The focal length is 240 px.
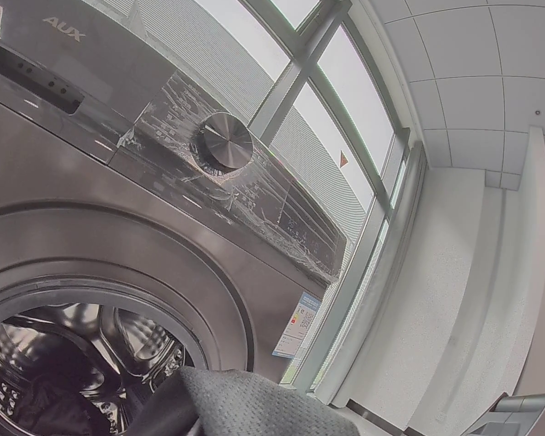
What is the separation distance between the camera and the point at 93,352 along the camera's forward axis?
371 mm

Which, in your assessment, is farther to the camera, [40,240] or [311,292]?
[311,292]

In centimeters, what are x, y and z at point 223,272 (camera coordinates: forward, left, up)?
(25.6, 5.4, -6.0)

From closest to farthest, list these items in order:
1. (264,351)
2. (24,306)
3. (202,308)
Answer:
(24,306)
(202,308)
(264,351)

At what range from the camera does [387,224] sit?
90.63 inches

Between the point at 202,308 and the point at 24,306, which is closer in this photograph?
the point at 24,306

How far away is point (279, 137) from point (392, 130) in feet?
5.813

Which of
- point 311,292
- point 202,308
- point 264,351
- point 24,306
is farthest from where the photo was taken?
point 311,292

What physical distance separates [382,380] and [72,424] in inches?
92.17

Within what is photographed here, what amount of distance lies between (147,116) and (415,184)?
2.756 m

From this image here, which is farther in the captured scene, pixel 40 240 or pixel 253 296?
pixel 253 296

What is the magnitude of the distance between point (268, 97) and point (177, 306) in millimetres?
1287

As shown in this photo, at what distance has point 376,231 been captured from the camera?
2.132 m

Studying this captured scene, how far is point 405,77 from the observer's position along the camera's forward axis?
74.96 inches

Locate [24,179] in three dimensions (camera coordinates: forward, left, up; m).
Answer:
(0.125, 0.186, 0.040)

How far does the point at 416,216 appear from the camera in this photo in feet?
7.946

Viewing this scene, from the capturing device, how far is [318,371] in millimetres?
1767

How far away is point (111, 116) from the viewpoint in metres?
0.162

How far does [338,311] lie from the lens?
1889mm

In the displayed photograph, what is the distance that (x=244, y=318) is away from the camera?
0.285m

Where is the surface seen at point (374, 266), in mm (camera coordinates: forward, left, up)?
(2128, -957, -427)

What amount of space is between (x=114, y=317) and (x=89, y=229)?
1.172ft

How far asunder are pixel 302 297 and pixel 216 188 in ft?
0.716
